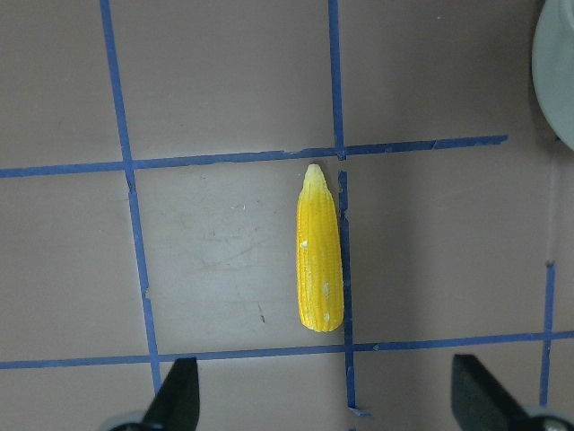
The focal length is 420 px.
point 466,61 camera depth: 44.1 centimeters
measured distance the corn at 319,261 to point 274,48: 23.1 centimeters
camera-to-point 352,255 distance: 48.5 centimeters
